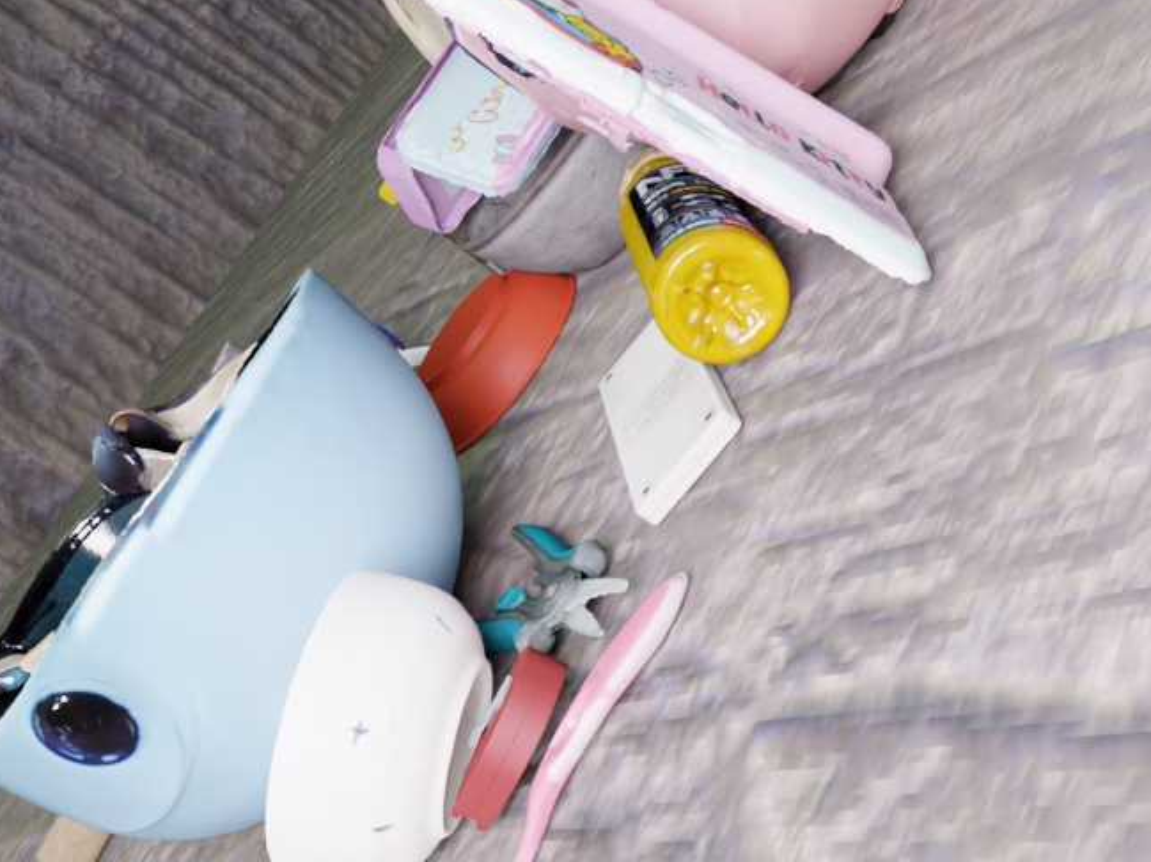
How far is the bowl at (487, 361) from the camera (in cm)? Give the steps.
Opposite edges: (573, 276), (453, 447)
Physical size ≈ 11.5 cm
Size in the image = √((573 - 453)² + (447 - 276)²) = 209 px
Focal length ≈ 1630 px
Depth = focal length × physical size / size in the image = 1630 × 11.5 / 209 = 89.7 cm
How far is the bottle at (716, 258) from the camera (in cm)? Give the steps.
Opposite edges: (651, 150), (731, 364)
Physical size ≈ 9.7 cm
Size in the image = √((731 - 651)² + (364 - 150)²) = 228 px
Depth = focal length × physical size / size in the image = 1630 × 9.7 / 228 = 69.3 cm
